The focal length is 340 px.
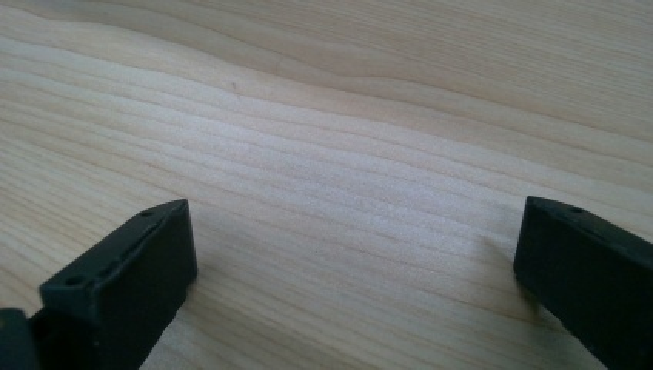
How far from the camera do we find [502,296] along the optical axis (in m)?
0.10

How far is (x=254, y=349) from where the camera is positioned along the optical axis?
0.292ft

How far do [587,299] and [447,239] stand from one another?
0.133 feet

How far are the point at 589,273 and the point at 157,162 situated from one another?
12.2 cm

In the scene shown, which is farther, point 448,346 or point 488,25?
point 488,25

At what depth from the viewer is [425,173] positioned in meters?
0.11

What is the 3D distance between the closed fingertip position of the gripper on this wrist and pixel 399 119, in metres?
0.04

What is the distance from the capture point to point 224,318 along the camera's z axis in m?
0.09

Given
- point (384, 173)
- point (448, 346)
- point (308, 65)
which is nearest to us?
point (448, 346)

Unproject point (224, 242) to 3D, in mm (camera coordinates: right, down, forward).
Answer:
(-31, 18, 102)

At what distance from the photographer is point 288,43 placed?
0.460 ft

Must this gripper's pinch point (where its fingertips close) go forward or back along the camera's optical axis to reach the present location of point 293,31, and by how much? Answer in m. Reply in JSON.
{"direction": "forward", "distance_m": 0.031}

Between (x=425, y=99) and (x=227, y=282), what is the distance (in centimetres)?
9.6

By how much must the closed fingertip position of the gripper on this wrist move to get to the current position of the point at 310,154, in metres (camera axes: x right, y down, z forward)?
(-0.014, -0.017, 0.004)

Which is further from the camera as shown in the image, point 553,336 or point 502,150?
point 502,150

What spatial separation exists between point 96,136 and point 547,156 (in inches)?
6.31

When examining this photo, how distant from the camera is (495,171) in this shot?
11.4 cm

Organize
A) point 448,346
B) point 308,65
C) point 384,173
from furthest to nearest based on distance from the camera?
point 308,65 > point 384,173 > point 448,346

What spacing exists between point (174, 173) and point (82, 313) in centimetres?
6.7

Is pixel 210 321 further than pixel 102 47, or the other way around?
pixel 102 47

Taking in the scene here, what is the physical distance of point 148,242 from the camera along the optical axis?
0.209ft

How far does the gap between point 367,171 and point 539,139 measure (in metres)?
0.07

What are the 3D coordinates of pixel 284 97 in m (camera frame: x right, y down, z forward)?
(-0.016, -0.033, 0.127)

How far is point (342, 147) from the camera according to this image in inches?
4.63

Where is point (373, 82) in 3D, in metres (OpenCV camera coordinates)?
(0.019, -0.040, 0.131)

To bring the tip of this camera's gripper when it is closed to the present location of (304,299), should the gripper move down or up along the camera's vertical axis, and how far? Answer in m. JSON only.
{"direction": "down", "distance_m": 0.026}

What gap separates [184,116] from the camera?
0.12 meters
